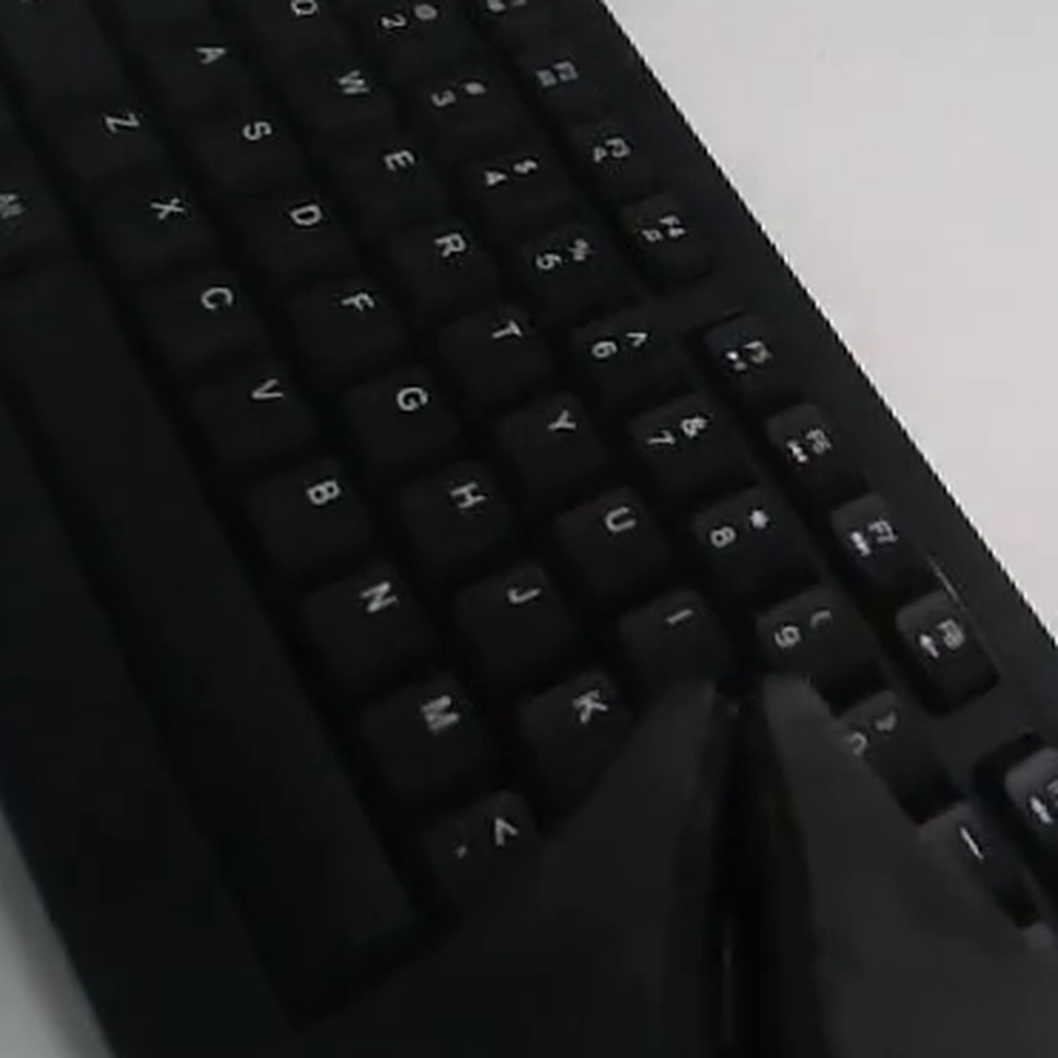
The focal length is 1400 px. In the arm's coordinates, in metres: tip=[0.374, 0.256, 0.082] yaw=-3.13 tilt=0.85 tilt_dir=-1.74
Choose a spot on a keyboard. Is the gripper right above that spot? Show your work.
Keyboard: at (346, 400)
Where the gripper would land: (589, 968)
Gap right in the picture ≈ -0.043 m
Gap up in the picture ≈ 0.083 m
Picture right, in the arm's axes = (cos(yaw), sin(yaw)) = (cos(-3.13), sin(-3.13)) = (-1.000, -0.012)
Picture up, in the arm's axes = (-sin(yaw), cos(yaw)) = (0.012, -1.000)
Move = gap right * picture right + gap up * picture up = -0.043 * (-1.000, -0.012) + 0.083 * (0.012, -1.000) = (0.044, -0.082) m
New position = tip + move = (0.374, 0.256) + (0.044, -0.082) = (0.418, 0.174) m
Distance to move = sqrt(0.044^2 + (-0.082)^2) = 0.093 m
Lined up (within 0.02 m)? 0.093 >= 0.02, so no
